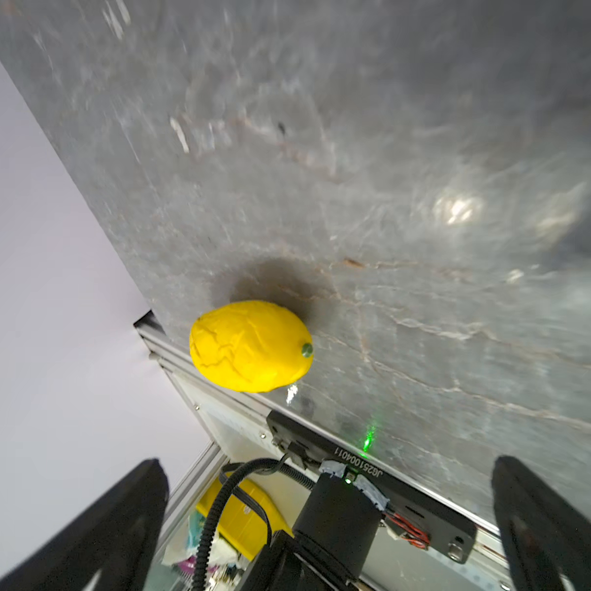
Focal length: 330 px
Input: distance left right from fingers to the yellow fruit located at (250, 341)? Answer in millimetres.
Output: Should be 33 mm to the left.
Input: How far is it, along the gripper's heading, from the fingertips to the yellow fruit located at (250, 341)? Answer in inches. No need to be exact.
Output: 3 in more.
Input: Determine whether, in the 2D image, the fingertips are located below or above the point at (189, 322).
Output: In the 2D image, the fingertips are below the point at (189, 322).
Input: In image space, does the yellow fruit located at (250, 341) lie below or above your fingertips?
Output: In the camera image, the yellow fruit located at (250, 341) is above the fingertips.
